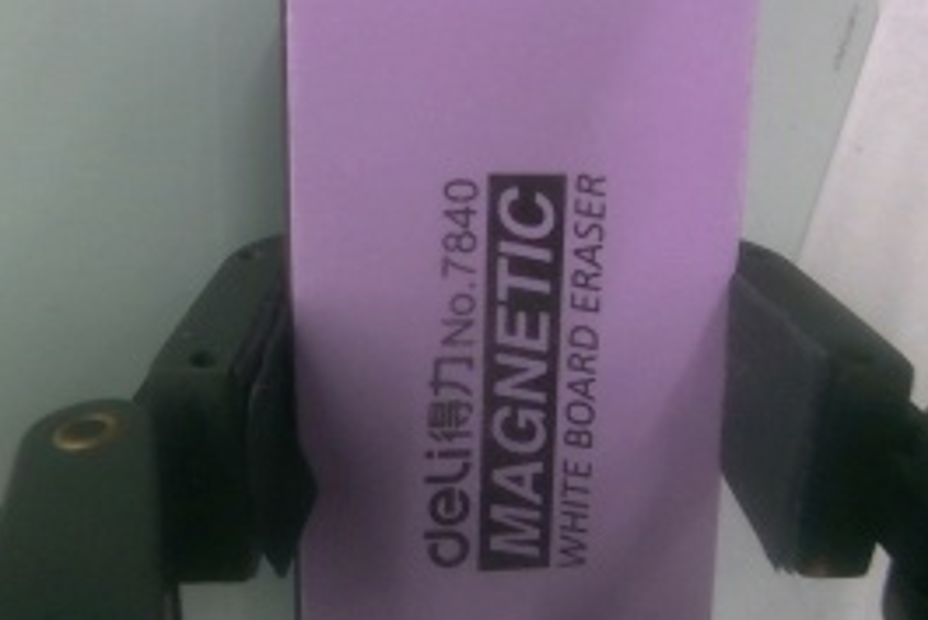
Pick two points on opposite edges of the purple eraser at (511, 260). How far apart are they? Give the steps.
Actual size ≈ 4.9 cm
Opposite edges: (292, 260), (733, 260)
Apparent size = 733 - 292 = 441 px
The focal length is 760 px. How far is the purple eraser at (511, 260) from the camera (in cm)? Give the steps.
Distance = focal length * actual size / apparent size = 760 * 4.9 / 441 = 8.4 cm
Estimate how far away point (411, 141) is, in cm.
8.1
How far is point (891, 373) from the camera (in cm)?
6.9
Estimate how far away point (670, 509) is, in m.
0.09
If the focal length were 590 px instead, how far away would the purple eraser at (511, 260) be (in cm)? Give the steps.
Distance = focal length * actual size / apparent size = 590 * 4.9 / 441 = 6.6 cm
